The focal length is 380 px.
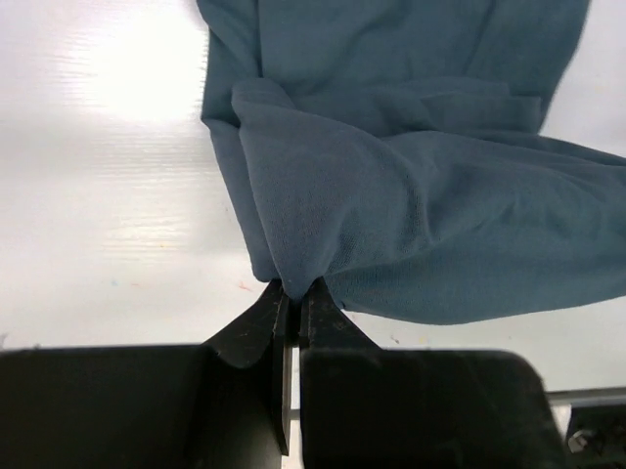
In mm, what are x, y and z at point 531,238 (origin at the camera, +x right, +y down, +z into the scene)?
(113, -1, 200)

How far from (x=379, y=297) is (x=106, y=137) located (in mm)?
217

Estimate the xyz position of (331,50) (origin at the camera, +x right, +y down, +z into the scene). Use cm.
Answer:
(1.0, -12.0, 24.1)

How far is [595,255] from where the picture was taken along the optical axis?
8.51 inches

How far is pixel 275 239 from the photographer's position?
129mm

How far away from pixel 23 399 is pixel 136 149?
0.875 ft

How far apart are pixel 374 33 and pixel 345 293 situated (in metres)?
0.177

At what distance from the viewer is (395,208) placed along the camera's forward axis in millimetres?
156

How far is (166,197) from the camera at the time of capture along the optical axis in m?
0.278

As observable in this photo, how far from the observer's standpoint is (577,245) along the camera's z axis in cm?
21.3

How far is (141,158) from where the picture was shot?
268 mm

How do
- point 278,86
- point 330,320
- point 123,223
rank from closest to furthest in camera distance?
point 330,320 < point 278,86 < point 123,223

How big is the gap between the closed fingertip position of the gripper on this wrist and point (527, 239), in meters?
0.128

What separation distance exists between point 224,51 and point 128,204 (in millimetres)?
127

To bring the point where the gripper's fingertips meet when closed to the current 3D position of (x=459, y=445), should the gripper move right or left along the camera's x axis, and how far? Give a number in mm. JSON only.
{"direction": "right", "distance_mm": 17}

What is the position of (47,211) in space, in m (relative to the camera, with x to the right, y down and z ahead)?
(-0.192, -0.020, 0.271)

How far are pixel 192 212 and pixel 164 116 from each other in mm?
69

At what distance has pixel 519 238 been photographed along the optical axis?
0.197 metres

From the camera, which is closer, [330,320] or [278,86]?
[330,320]

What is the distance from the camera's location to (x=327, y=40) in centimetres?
23.9

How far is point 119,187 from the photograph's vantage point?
0.272 m

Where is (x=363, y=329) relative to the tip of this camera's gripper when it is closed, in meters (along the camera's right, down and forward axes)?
(0.047, 0.062, 0.182)

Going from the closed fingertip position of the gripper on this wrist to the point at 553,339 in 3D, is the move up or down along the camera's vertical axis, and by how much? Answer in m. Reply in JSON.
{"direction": "down", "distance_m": 0.079}

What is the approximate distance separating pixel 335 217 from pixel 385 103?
14.9 centimetres

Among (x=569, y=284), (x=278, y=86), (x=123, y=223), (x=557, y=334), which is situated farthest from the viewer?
(x=557, y=334)

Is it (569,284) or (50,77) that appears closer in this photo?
(569,284)

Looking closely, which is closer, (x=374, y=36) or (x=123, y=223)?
(x=374, y=36)
